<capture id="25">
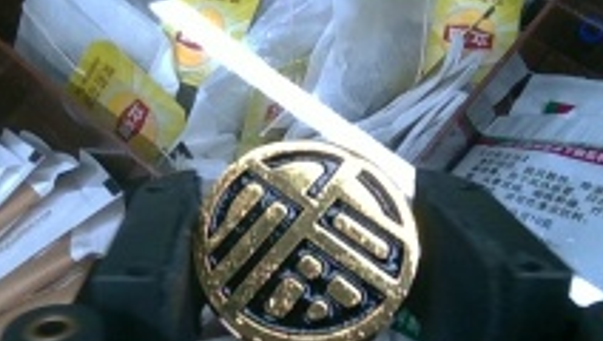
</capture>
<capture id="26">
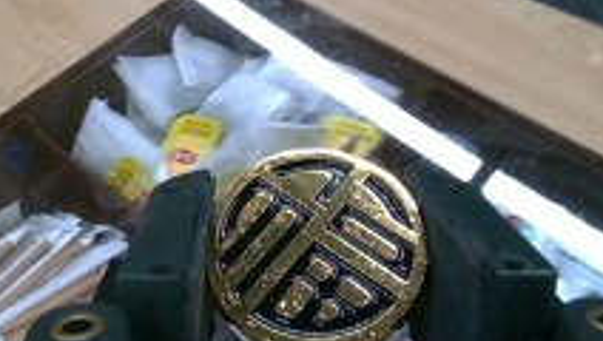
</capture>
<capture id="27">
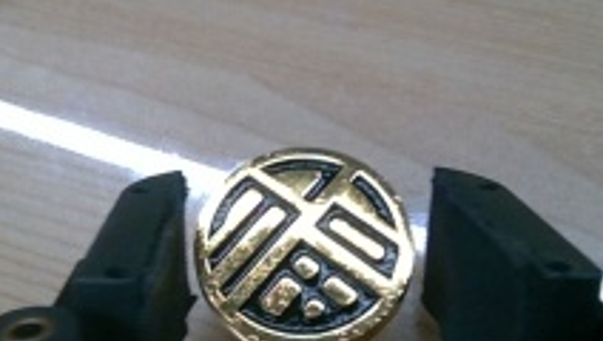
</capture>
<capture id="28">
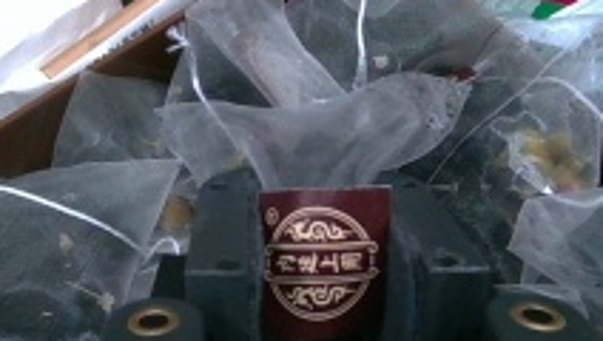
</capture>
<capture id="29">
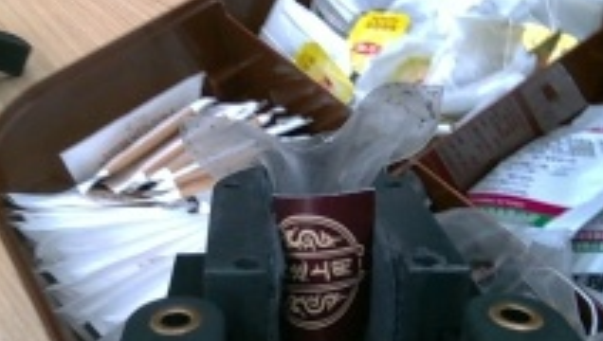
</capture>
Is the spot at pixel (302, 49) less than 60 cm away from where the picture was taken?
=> Yes.
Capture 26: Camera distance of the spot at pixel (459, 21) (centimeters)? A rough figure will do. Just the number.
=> 38
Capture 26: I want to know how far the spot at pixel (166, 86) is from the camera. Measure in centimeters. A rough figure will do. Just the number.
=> 28
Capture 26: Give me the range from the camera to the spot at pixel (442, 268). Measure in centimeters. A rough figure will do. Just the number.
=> 9
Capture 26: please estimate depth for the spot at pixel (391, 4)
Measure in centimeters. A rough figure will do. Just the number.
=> 39
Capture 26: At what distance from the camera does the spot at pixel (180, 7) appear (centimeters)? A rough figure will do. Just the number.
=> 30
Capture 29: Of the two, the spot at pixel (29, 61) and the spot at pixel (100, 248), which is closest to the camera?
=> spot at pixel (100, 248)
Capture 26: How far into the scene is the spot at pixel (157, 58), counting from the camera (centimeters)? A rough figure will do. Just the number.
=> 29
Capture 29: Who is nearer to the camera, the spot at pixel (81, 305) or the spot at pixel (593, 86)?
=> spot at pixel (81, 305)
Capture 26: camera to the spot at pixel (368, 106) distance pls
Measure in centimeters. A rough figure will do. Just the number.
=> 28
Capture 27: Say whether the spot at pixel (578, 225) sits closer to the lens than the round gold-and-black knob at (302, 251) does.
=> No.
